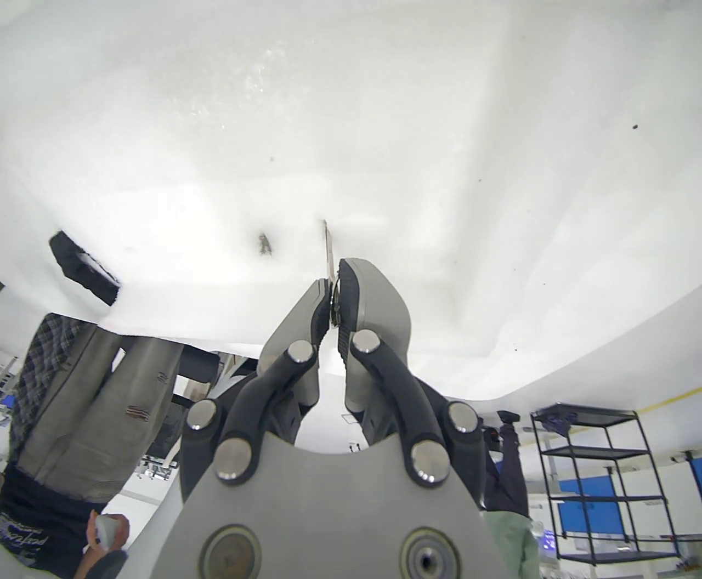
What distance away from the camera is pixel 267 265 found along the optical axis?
0.29m

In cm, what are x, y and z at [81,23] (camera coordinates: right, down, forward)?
(-15.7, -15.7, 13.4)

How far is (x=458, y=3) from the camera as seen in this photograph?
113 mm

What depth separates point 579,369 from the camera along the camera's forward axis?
1672 mm

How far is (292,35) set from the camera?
0.13m

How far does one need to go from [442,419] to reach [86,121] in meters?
0.30

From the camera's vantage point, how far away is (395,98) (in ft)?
0.49

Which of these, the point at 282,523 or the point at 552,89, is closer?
the point at 282,523

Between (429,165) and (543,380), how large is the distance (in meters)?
2.38

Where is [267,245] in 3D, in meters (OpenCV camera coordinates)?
(-0.075, -0.036, 0.264)

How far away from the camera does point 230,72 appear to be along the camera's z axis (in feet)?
0.50

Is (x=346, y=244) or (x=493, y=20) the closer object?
(x=493, y=20)

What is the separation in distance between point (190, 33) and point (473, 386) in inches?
21.68

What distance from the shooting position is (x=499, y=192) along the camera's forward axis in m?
0.18

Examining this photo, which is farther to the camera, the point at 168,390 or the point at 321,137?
the point at 168,390

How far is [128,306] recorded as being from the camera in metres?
0.42

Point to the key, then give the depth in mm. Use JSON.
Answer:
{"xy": [327, 247], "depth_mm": 246}

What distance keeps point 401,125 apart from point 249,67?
97 millimetres
